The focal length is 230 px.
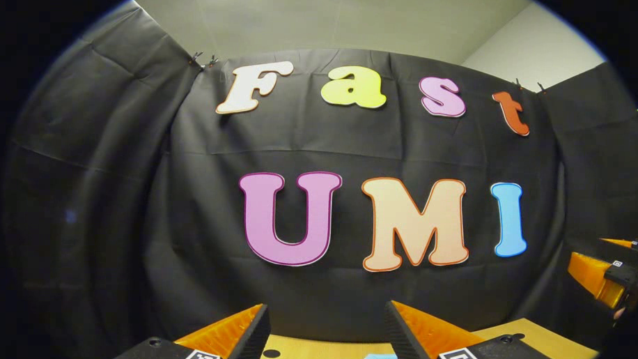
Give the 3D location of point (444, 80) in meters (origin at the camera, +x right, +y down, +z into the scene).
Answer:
(0.544, -0.530, 0.790)

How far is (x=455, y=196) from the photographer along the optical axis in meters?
0.594

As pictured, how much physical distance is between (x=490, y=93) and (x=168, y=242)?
1536mm

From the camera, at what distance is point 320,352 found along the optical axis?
1.551ft

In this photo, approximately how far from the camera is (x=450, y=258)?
0.545 metres

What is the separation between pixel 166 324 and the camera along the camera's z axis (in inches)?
20.44

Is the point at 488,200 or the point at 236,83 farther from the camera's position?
the point at 236,83

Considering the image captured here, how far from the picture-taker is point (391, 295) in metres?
0.545

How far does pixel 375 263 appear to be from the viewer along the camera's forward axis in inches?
22.38

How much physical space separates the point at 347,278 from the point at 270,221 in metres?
0.296

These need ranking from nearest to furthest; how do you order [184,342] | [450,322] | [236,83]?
[184,342] < [450,322] < [236,83]

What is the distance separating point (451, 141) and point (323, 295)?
71.6cm

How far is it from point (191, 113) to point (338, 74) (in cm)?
64.3

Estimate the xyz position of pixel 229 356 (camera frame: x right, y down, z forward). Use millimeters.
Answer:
(-43, 87, 62)

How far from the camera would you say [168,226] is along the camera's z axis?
0.652m

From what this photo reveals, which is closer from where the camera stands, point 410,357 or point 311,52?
point 410,357

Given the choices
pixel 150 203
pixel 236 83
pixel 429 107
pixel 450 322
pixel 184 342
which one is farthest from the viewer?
pixel 236 83

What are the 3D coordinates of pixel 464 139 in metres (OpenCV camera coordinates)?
(0.521, -0.188, 0.672)

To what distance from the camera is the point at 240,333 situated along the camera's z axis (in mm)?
88

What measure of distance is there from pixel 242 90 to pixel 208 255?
74.5cm

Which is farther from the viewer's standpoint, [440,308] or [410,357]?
[440,308]

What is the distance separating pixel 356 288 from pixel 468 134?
2.368ft

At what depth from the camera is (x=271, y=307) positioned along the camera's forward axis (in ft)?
1.900
